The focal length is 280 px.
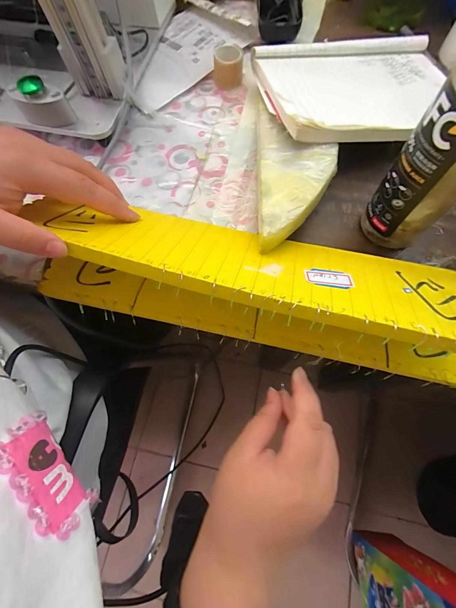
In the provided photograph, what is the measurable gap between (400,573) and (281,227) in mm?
598

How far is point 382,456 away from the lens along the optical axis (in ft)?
2.418

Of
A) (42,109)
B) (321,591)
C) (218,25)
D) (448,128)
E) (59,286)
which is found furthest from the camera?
(321,591)

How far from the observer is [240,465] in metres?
0.184

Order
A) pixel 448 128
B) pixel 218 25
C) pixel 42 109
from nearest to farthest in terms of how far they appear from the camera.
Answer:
pixel 448 128 → pixel 42 109 → pixel 218 25

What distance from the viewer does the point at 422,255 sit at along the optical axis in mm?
246

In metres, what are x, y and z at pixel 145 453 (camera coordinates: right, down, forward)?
(-0.234, 0.424, 0.791)

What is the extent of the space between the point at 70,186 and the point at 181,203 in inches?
4.14

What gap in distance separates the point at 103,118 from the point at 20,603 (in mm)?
362

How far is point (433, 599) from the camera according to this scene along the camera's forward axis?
390 millimetres

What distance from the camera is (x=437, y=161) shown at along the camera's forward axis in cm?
16.5

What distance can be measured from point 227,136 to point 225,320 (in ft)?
0.693

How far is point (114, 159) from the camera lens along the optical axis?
0.976 feet

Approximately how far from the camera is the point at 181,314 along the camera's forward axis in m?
0.220

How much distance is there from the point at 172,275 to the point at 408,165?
17.2cm

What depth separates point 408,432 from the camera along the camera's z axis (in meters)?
0.719

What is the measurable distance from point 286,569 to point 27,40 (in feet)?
3.965

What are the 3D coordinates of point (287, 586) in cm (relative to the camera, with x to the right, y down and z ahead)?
(15.9, 75.0, 73.9)

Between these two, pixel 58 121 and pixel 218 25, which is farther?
pixel 218 25

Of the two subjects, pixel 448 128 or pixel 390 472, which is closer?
pixel 448 128

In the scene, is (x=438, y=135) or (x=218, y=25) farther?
(x=218, y=25)

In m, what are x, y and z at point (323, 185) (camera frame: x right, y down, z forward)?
(0.077, -0.095, 0.224)

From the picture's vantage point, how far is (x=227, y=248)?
0.216 m
